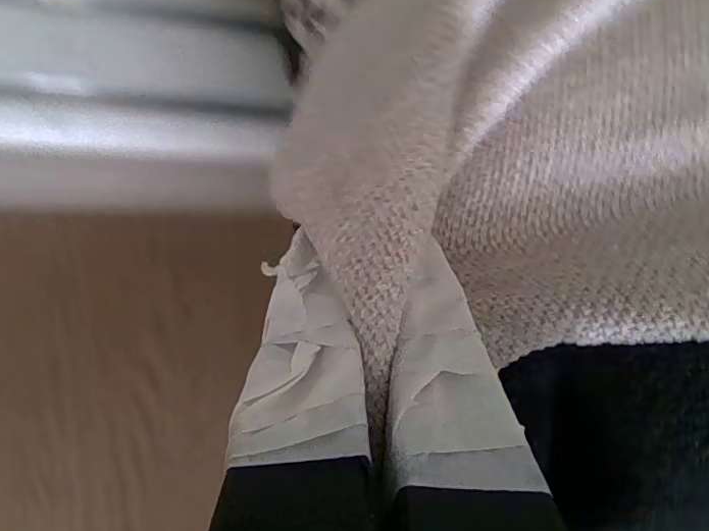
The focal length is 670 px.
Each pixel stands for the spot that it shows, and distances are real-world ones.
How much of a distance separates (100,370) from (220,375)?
0.213ft

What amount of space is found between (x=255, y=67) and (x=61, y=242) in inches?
5.16

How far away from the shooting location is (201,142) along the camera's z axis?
314mm

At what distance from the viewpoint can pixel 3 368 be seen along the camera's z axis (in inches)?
12.36

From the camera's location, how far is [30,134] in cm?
27.9

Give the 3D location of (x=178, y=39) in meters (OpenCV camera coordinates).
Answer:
(-0.082, -0.104, 0.302)

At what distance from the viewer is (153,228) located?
35.4 centimetres

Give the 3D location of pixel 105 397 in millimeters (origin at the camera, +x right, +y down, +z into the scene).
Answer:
(-129, 69, 335)

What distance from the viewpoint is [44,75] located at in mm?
278

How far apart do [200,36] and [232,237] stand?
0.112 meters

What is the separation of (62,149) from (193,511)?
19.6cm

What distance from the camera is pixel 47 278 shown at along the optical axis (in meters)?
0.326

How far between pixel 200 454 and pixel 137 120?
0.581ft

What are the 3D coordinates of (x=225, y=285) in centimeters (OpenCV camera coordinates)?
(-7.3, 1.1, 37.0)

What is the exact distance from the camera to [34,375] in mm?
320

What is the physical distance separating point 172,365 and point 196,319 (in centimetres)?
2.8

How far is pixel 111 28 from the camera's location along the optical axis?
0.943 feet

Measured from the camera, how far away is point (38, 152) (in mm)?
284
